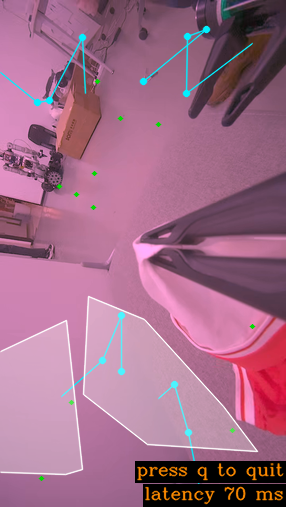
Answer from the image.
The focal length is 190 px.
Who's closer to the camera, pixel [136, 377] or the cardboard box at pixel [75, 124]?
Pixel [136, 377]

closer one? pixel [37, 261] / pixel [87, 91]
Pixel [37, 261]

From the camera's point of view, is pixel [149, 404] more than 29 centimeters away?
Yes

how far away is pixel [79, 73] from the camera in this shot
About 236.9 centimeters

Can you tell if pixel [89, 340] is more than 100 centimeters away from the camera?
No

